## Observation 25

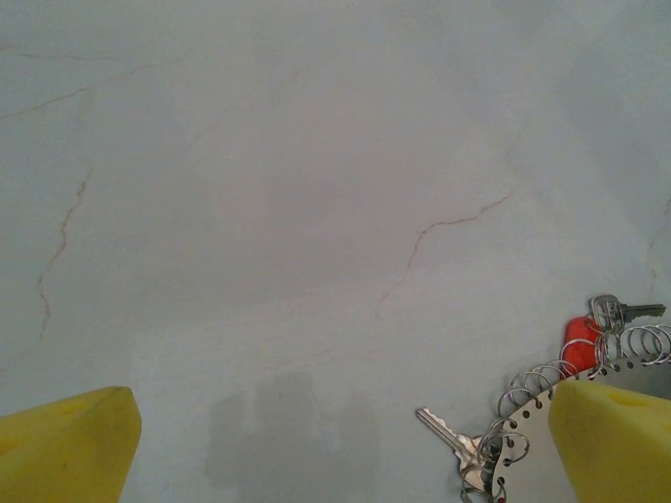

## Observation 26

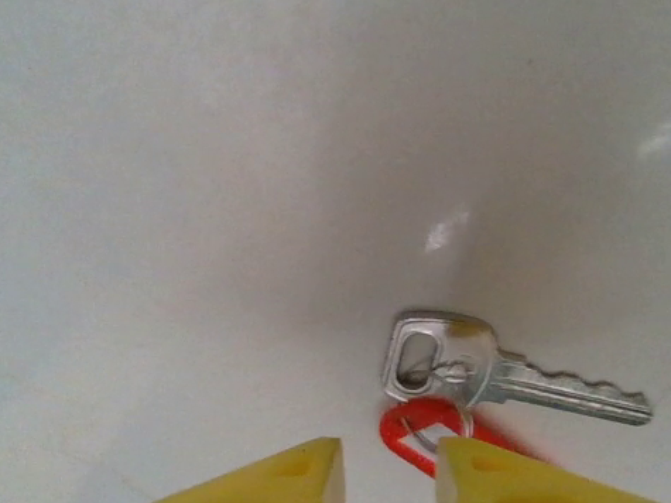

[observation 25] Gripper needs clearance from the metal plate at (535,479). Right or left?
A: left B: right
A: left
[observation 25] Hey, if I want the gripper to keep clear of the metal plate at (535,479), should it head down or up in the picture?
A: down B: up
B: up
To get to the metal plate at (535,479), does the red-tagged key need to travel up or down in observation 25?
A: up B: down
B: down
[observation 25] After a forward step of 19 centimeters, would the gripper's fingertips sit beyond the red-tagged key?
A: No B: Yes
B: Yes
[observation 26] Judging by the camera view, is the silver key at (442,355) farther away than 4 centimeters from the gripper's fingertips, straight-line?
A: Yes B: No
B: No
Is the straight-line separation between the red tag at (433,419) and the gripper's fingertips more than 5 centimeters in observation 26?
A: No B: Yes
A: No
